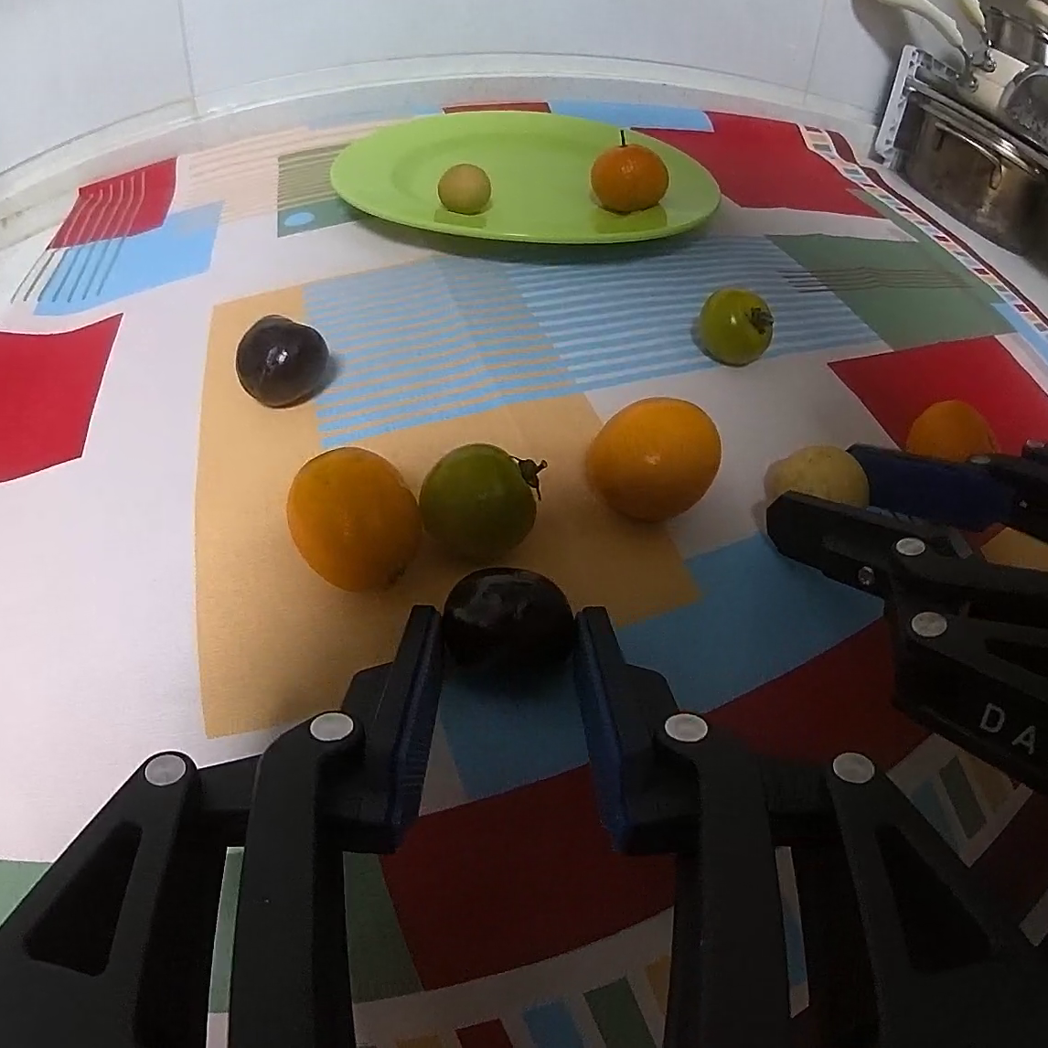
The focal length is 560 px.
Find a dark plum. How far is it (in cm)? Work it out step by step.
Pixel: (508, 619)
Endpoints: (442, 630), (572, 615)
Size in the image = √((572 - 442)² + (630 - 615)²) = 131 px
Real size ≈ 2.6 cm
Distance from the camera = focal length · real size / size in the image = 560 · 2.6 / 131 = 11.1 cm
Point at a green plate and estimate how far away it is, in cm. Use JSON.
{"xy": [402, 173], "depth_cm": 28.3}
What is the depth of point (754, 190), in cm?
32.8
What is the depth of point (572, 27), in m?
0.346
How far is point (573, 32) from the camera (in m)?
0.350
